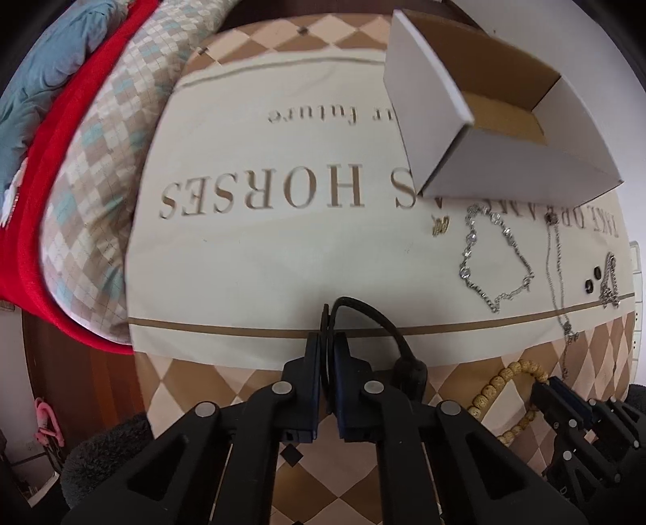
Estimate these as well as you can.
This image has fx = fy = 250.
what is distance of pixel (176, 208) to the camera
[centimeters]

Its depth is about 14.9 centimeters.

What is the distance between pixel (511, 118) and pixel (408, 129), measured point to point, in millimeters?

It's about 135 millimeters.

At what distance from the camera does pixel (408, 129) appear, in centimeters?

I'd say 13.3 centimeters.

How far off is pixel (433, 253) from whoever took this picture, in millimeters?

138 millimeters, roughly.

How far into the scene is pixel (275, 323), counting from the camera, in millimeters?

Close to 136 millimeters.

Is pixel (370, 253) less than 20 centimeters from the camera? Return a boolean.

true

